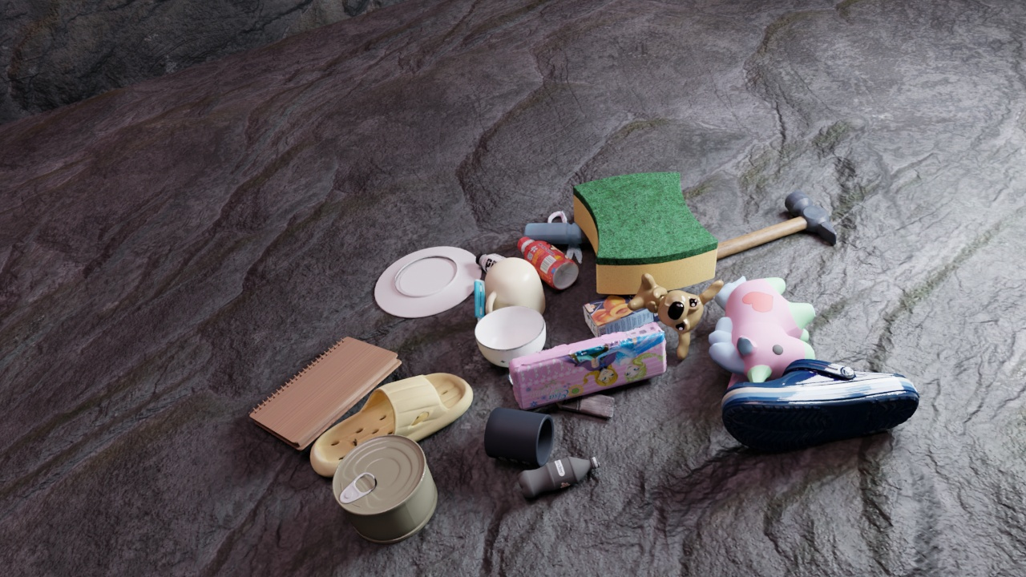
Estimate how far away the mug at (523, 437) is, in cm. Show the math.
Edge pixels: (484, 431), (553, 443)
Actual size ≈ 9.9 cm
Size in the image = √((553 − 484)² + (443 − 431)²) = 70 px
Focal length ≈ 740 px
Distance from the camera = focal length × actual size ÷ size in the image = 740 × 9.9 ÷ 70 = 104.7 cm
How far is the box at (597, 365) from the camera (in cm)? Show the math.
Edge pixels: (511, 385), (665, 346)
Actual size ≈ 23.8 cm
Size in the image = √((665 − 511)² + (385 − 346)²) = 159 px
Distance from the camera = focal length × actual size ÷ size in the image = 740 × 23.8 ÷ 159 = 110.8 cm
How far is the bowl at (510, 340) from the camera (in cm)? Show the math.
Edge pixels: (474, 335), (546, 335)
Actual size ≈ 11.5 cm
Size in the image = 546 − 474 = 72 px
Distance from the camera = focal length × actual size ÷ size in the image = 740 × 11.5 ÷ 72 = 118.2 cm
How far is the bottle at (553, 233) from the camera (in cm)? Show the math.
Edge pixels: (524, 233), (583, 235)
Actual size ≈ 11.2 cm
Size in the image = √((583 − 524)² + (235 − 233)²) = 59 px
Distance from the camera = focal length × actual size ÷ size in the image = 740 × 11.2 ÷ 59 = 140.5 cm
